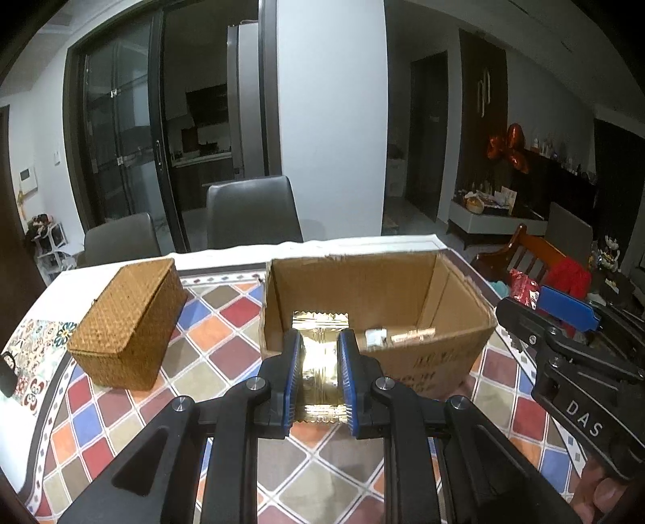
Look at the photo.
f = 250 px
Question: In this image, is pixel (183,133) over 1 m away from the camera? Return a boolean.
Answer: true

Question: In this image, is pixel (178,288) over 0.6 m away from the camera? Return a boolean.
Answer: false

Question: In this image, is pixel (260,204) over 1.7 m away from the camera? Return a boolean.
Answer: false

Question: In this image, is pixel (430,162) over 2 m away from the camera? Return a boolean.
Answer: true

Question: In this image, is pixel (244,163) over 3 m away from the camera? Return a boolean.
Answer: false

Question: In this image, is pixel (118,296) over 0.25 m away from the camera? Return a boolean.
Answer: true

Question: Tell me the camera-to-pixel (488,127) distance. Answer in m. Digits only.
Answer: 1.74

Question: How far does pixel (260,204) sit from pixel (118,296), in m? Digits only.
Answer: 0.74

